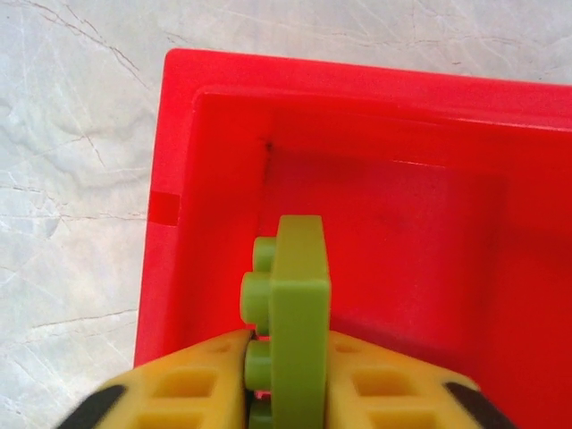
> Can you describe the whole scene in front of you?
I'm looking down at a red plastic bin with nothing visible inside it, resting on a pale grey surface with a veined, marble-like pattern. Two yellow gripper fingers reach in from the bottom of the view, holding a green toy brick between them. The brick's round studs point to the left.
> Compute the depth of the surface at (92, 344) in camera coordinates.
6.7 inches.
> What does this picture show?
My yellow gripper is holding a green studded toy brick over an empty red plastic bin on a pale, marble-patterned surface.
